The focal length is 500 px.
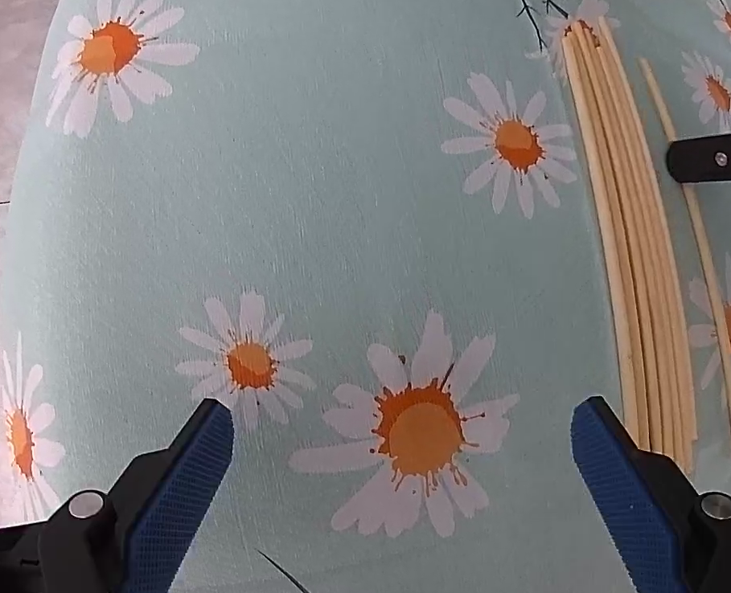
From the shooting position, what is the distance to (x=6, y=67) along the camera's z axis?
0.93 m

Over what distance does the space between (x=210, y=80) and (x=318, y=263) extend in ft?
0.23

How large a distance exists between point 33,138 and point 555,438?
19.8cm

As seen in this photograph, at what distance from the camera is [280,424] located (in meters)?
0.13

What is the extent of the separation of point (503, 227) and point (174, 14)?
0.451ft

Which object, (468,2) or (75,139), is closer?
(75,139)

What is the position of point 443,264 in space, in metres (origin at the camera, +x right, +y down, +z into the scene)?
(0.024, -0.010, 0.152)

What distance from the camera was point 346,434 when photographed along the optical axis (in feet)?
0.45

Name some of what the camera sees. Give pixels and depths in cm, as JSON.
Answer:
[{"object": "single chopstick", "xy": [713, 298], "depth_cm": 17.9}]

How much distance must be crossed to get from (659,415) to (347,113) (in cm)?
15.7

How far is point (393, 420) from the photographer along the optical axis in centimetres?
14.1

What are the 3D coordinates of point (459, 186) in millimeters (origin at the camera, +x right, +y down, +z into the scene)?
(31, -36, 158)

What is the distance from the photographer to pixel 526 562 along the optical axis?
0.14m

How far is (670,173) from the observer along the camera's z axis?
0.18m

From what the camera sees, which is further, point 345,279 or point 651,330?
point 651,330

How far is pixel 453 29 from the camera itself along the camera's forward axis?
0.17 meters

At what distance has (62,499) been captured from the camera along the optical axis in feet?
0.38

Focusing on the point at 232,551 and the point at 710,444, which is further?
the point at 710,444
